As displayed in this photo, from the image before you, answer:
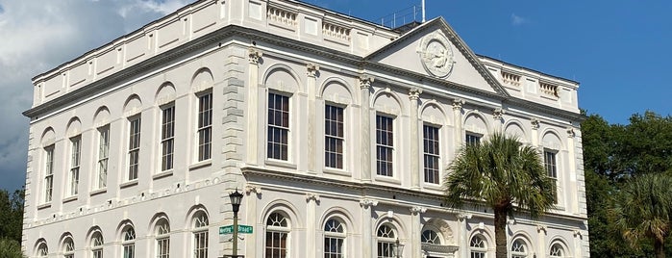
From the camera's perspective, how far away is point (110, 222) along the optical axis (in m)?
36.8

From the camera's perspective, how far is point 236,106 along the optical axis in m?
32.3

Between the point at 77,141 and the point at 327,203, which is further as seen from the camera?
the point at 77,141

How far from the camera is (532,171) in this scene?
31422 millimetres

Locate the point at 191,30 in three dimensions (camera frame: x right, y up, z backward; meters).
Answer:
(-5.19, 3.55, -35.12)

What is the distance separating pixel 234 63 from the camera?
32.6 meters

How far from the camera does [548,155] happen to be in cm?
4397

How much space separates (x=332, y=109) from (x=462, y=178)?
6251 mm

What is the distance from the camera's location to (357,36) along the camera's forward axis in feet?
121

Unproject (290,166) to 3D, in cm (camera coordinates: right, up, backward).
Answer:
(-155, -127, -3334)

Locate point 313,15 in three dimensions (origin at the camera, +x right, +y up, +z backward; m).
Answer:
(-0.80, 4.11, -35.44)

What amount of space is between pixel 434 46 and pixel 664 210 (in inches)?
428

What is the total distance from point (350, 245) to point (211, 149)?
6.09 m

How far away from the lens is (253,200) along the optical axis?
3178cm

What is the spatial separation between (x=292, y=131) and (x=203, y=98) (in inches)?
132

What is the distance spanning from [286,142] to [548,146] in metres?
15.2

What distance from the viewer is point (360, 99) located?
119ft

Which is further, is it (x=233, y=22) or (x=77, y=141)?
(x=77, y=141)

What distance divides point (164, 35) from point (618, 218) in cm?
1869

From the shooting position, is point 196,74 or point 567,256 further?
point 567,256

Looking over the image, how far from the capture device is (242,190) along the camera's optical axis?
3164 cm
